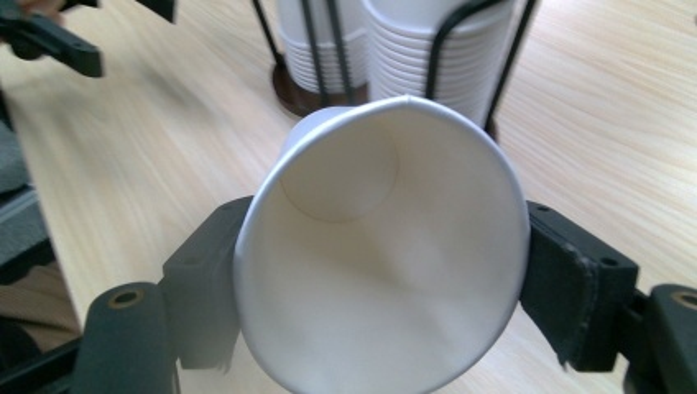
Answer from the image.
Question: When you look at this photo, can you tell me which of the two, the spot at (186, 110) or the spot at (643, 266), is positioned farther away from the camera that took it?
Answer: That's the spot at (186, 110).

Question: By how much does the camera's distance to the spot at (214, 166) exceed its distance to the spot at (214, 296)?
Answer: About 210 mm further away.

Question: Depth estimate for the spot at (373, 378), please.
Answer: Somewhere near 85 mm.

